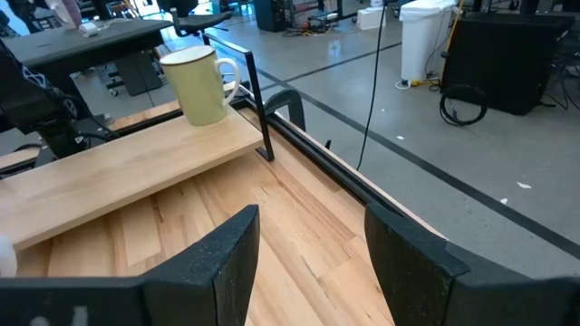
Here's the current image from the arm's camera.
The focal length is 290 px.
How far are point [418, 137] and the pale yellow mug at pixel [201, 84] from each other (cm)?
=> 173.0 centimeters
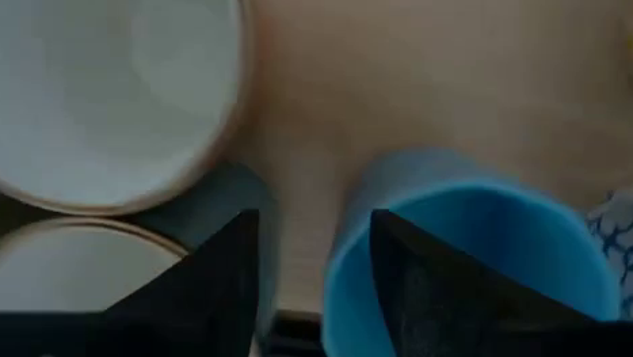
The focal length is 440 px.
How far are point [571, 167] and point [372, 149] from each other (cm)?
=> 9.4 centimeters
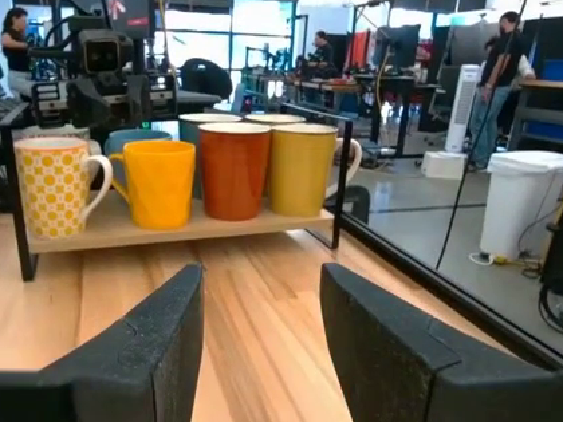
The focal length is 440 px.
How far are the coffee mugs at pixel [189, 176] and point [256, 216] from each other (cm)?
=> 11.6 centimeters
